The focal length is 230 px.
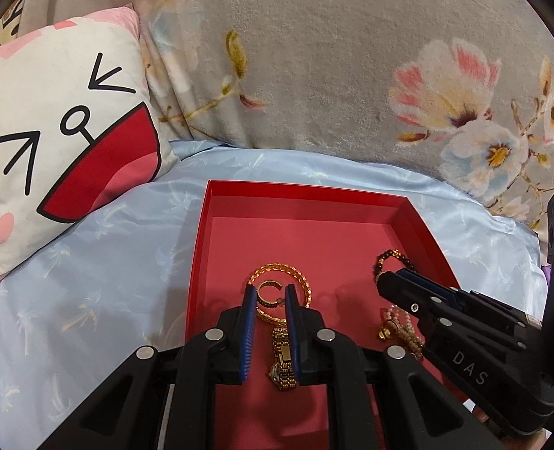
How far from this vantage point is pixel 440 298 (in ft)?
0.34

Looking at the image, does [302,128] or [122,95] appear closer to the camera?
[122,95]

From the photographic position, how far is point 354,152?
1.157ft

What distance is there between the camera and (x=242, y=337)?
0.07 meters

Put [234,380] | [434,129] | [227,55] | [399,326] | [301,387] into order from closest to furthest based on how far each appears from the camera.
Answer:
[234,380] → [301,387] → [399,326] → [227,55] → [434,129]

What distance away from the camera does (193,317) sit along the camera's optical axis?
13.1 centimetres

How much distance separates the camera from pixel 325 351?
0.07 meters

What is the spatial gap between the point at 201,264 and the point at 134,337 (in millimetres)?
85

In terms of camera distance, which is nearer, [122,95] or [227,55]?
[122,95]

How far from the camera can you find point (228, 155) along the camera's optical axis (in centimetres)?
32.2

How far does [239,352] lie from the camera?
67 mm

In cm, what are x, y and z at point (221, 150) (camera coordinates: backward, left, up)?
(-33.3, 8.4, 11.6)

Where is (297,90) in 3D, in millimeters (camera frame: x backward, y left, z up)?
(-281, -30, 189)

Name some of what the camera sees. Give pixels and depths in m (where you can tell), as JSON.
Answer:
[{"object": "gold chain bracelet", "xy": [301, 278]}, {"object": "small hoop earring", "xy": [268, 287]}, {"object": "dark bead bracelet", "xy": [391, 253]}, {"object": "grey floral blanket", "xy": [326, 71], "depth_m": 0.253}, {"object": "red tray", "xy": [424, 227], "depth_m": 0.227}, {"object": "cartoon-face pillow", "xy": [46, 138]}]

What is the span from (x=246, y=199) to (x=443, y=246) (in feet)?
0.93

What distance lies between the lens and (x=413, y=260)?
0.24 m

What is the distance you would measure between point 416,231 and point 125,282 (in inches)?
12.53

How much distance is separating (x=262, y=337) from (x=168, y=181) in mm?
208
